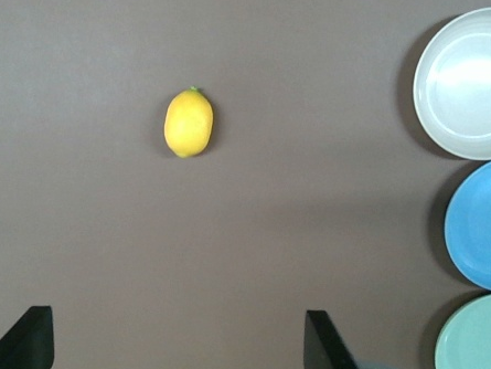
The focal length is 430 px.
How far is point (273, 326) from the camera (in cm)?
64.5
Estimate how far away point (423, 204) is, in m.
0.61
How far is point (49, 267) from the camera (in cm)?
63.6
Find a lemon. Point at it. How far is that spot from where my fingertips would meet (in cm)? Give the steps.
Where the fingertips would meet: pixel (179, 331), depth ≈ 16.4 cm
Lemon: pixel (189, 114), depth ≈ 54.3 cm
Forward = object depth − fingertip depth = 54.3 − 16.4 = 37.9 cm
Right of the fingertips ≈ -1.2 cm
Down from the fingertips ≈ -13.2 cm
Straight-line distance = √(forward² + right² + down²) = √(37.9² + (-1.2)² + (-13.2)²) = 40.2 cm
